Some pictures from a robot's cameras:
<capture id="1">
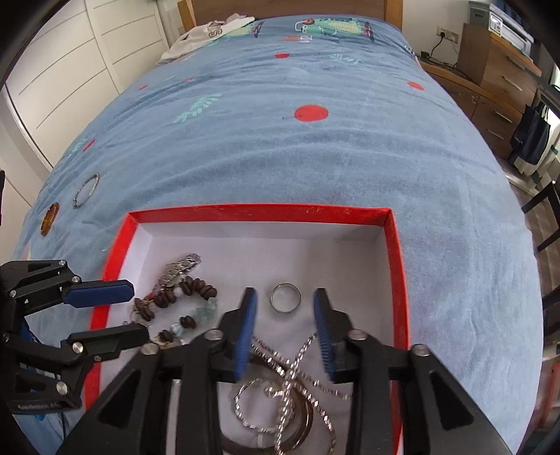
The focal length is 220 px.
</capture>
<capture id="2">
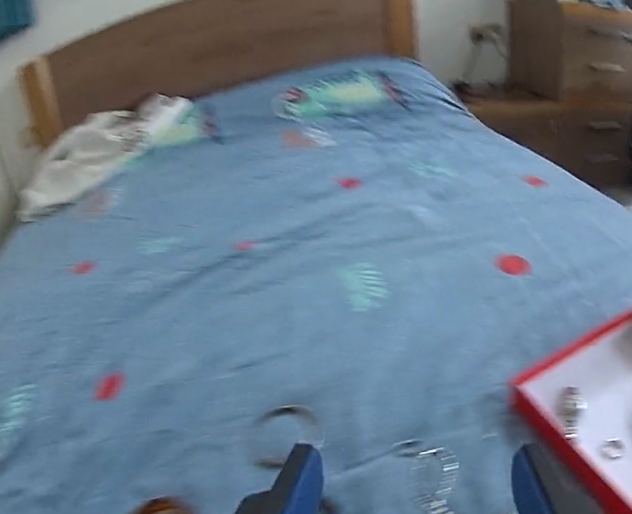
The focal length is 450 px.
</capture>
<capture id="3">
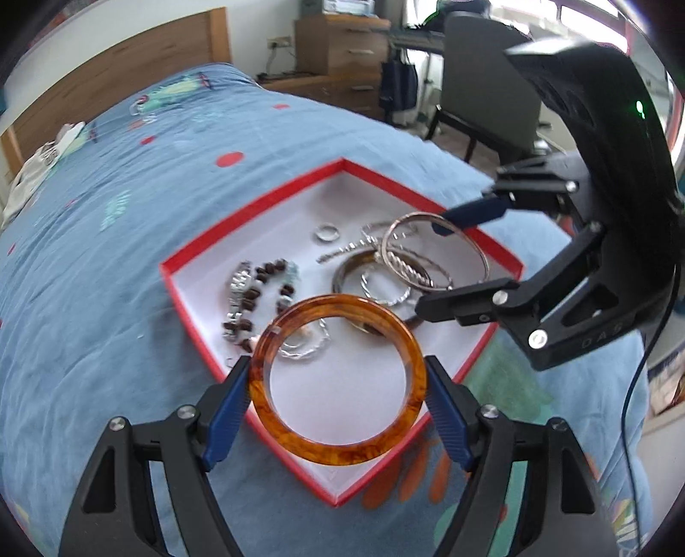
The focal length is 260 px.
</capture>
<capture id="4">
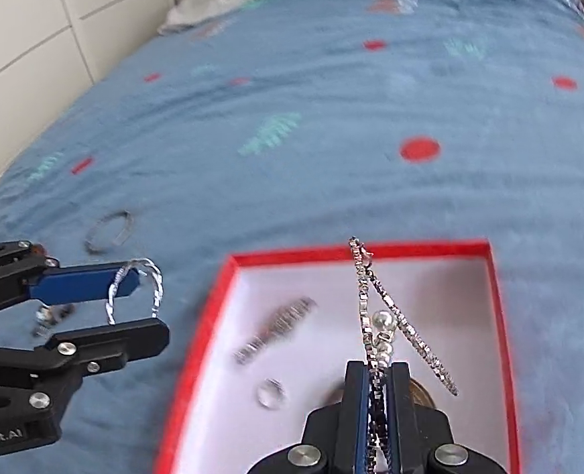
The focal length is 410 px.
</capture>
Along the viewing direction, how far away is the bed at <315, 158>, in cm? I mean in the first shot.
19 cm
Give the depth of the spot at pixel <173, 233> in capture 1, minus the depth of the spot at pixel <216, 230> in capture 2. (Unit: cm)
-64 cm
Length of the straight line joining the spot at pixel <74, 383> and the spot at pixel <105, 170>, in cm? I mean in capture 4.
53 cm
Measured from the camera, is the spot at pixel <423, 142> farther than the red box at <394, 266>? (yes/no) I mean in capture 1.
Yes
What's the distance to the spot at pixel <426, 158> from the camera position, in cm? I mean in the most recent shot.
42 cm
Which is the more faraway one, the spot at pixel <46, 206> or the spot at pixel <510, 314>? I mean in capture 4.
The spot at pixel <46, 206>
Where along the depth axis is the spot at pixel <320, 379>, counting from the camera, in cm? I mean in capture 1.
11 cm
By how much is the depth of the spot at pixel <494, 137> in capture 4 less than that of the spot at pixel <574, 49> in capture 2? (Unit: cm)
102 cm
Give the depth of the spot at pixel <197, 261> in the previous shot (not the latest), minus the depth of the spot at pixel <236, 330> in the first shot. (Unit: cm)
12 cm
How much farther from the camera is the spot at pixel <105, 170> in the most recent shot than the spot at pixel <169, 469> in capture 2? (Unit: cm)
20 cm
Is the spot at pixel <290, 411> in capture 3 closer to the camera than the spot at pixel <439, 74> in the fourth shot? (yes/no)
Yes
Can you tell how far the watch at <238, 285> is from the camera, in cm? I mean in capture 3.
20 cm
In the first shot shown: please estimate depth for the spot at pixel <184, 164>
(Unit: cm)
22 cm
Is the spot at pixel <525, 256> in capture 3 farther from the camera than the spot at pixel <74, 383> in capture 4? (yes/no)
Yes
